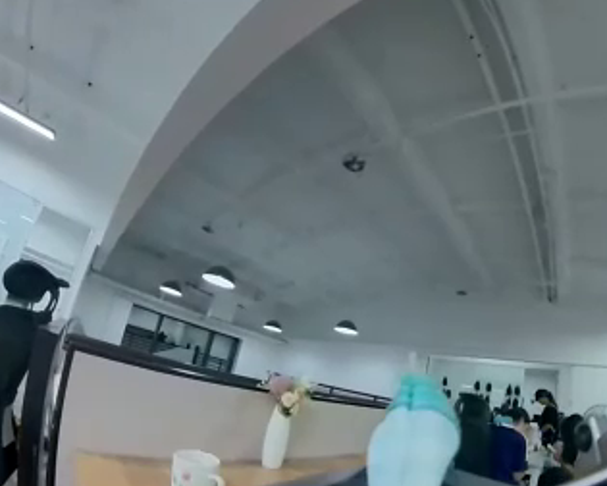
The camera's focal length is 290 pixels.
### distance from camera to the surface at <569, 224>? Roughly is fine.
approx. 260 cm

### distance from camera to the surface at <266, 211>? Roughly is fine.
approx. 448 cm

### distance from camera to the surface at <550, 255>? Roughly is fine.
approx. 300 cm

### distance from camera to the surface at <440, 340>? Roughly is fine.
approx. 467 cm

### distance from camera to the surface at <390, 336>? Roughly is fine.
approx. 521 cm

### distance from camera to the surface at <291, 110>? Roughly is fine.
approx. 297 cm

